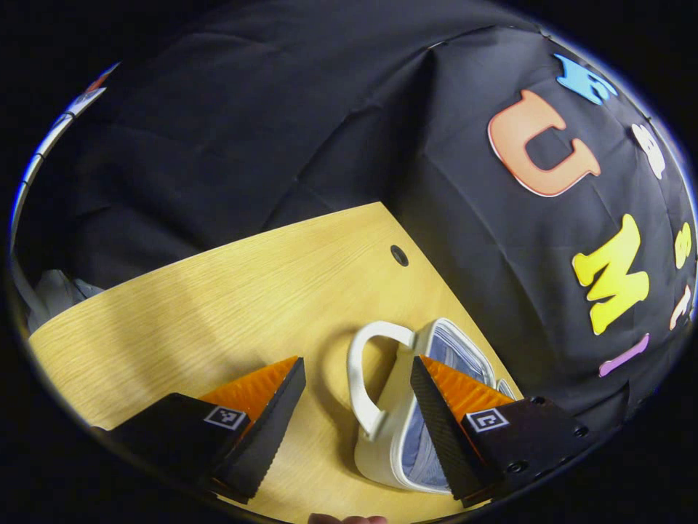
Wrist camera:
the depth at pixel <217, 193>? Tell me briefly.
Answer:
Pixel <217, 193> appears at a camera distance of 52.3 centimetres.
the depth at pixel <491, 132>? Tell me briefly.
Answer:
Pixel <491, 132> appears at a camera distance of 37.7 centimetres.
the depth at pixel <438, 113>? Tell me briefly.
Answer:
Pixel <438, 113> appears at a camera distance of 40.9 centimetres.
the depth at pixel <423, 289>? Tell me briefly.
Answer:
Pixel <423, 289> appears at a camera distance of 42.7 centimetres.
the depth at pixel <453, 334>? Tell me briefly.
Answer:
Pixel <453, 334> appears at a camera distance of 26.6 centimetres.
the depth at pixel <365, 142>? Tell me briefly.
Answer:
Pixel <365, 142> appears at a camera distance of 51.2 centimetres.
